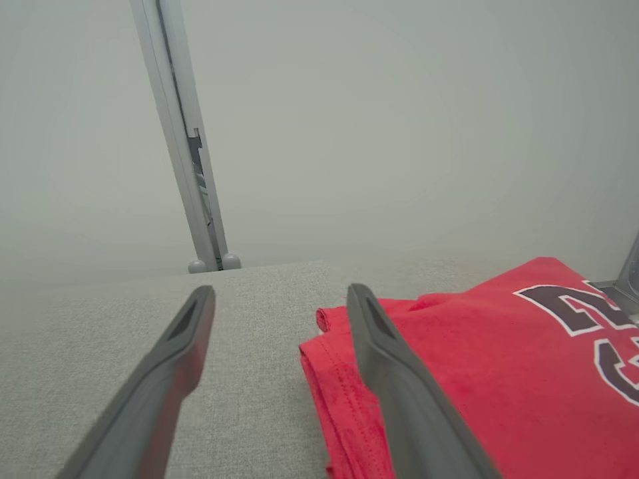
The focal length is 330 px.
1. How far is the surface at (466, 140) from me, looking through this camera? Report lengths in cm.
I'd say 67.6 cm.
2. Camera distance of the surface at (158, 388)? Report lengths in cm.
Close to 6.5 cm.
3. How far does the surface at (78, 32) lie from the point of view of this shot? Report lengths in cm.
I'd estimate 50.0 cm.
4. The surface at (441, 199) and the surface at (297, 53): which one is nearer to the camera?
Should be the surface at (297, 53).
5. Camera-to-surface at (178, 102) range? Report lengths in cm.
57.7 cm from the camera.
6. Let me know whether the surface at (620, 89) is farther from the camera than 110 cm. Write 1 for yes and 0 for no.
0
